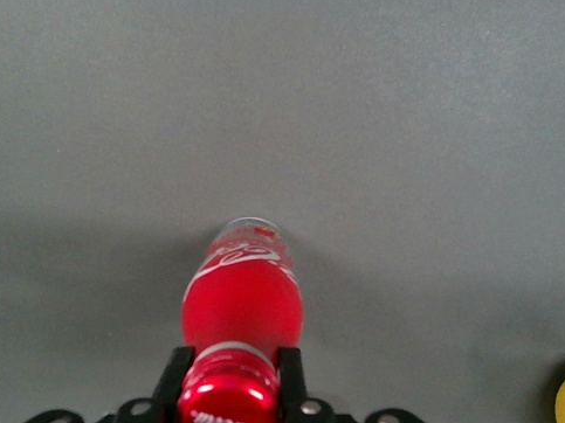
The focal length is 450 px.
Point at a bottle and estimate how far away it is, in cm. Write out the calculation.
Location: (242, 310)
Opposite edges: (185, 341), (290, 346)
Apparent size = √((290 − 185)² + (346 − 341)²) = 105 px
Physical size ≈ 3.7 cm
Distance from the camera = focal length × physical size / apparent size = 450 × 3.7 / 105 = 15.9 cm
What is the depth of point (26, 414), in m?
0.314
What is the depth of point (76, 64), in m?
0.276
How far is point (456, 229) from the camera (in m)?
0.292
